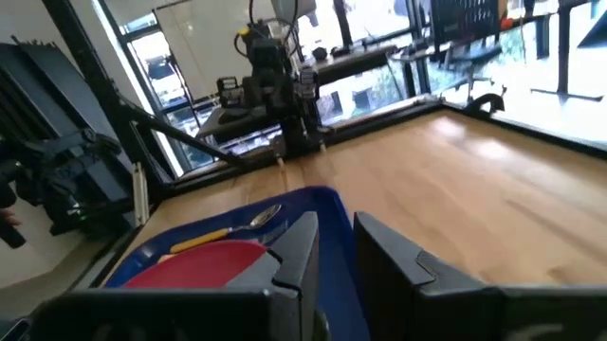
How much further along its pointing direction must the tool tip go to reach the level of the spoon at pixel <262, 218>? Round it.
~34 centimeters
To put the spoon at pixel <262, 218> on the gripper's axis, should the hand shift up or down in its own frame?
down
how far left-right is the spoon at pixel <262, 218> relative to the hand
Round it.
left: 9 centimeters
